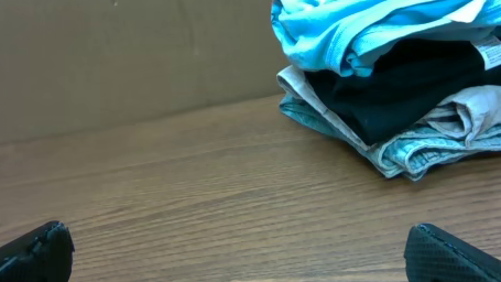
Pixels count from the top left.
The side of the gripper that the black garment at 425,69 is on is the right.
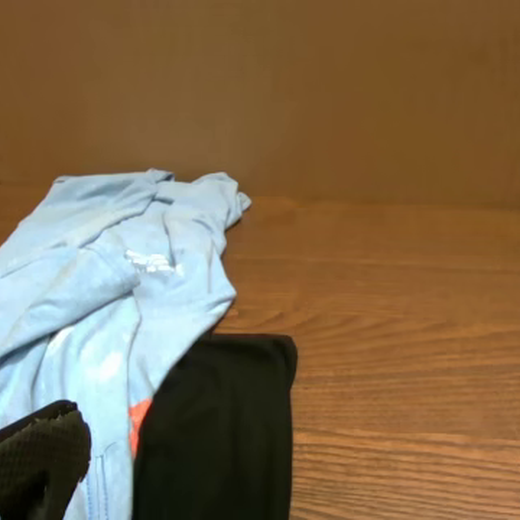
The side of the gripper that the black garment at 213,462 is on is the left.
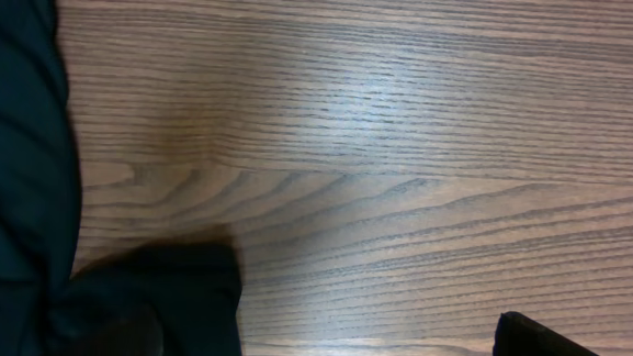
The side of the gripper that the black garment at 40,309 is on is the left.
